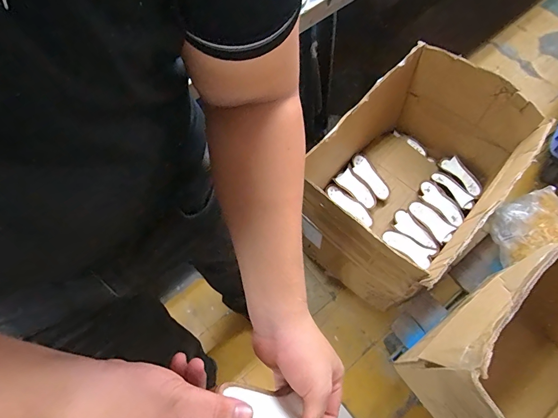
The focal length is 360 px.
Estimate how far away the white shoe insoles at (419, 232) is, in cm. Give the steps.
Opposite edges: (396, 212), (437, 249)
Actual size ≈ 18.7 cm
Size in the image = √((437 − 396)² + (249 − 212)²) = 55 px
Distance = focal length × actual size / size in the image = 360 × 18.7 / 55 = 122.4 cm
